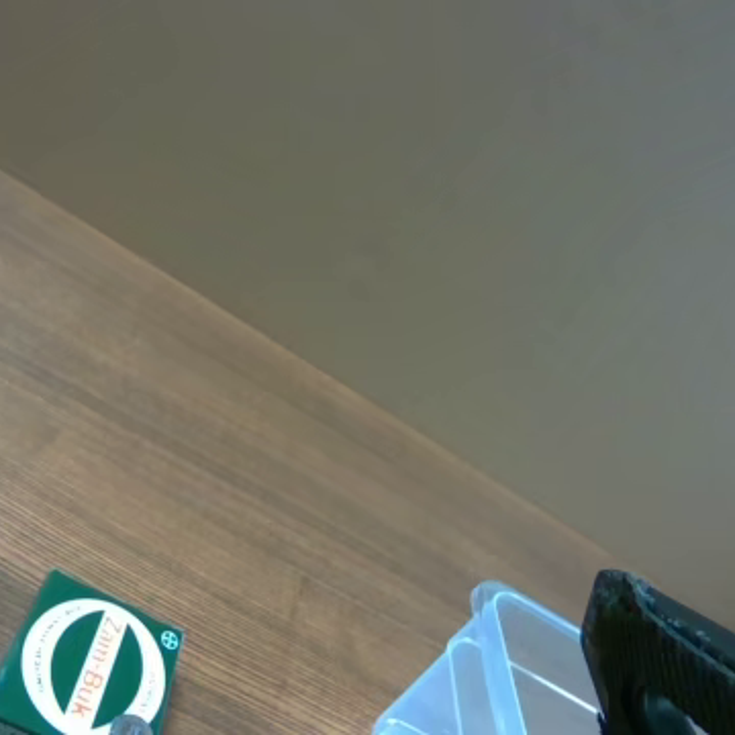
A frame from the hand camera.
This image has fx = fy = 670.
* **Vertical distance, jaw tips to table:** 0.173 metres
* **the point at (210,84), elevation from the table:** 0.164 metres
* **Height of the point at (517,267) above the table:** 0.179 metres
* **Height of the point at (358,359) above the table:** 0.029 metres
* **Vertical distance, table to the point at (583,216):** 0.243 metres
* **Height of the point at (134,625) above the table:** 0.026 metres
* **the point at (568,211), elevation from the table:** 0.239 metres
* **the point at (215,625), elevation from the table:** 0.000 metres
